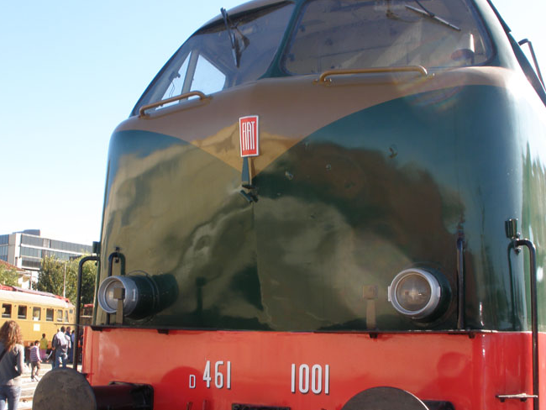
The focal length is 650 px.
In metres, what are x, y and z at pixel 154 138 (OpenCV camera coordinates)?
(-0.79, -0.45, 4.38)

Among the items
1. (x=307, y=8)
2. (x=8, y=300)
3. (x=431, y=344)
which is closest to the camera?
(x=431, y=344)

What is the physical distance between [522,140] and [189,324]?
220cm

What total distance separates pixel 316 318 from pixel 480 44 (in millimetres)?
1929

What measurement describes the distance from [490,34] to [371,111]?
3.18 ft

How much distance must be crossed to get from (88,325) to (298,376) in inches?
66.4

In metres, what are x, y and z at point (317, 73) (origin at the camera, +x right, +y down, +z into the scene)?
(0.27, -0.82, 4.04)

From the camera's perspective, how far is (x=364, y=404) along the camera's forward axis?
2890 mm

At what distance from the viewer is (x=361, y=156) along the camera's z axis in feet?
11.6

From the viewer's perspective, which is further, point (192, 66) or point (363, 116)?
point (192, 66)

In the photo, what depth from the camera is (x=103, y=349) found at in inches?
166

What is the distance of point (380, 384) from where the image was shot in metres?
3.15

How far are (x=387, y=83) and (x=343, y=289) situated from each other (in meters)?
1.16

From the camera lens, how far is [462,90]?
343 centimetres

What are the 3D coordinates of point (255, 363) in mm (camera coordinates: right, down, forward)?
(-94, 862, 3529)

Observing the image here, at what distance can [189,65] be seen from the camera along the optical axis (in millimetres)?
5159

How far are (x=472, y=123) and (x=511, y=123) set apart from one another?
244 mm

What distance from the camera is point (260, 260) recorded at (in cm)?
369

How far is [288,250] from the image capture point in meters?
3.63

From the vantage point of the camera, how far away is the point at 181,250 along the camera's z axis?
13.3 feet

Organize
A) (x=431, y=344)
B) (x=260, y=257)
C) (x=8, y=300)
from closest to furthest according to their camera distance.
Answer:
(x=431, y=344) < (x=260, y=257) < (x=8, y=300)

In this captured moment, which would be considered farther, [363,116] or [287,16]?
[287,16]

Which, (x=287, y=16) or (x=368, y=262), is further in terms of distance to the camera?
(x=287, y=16)
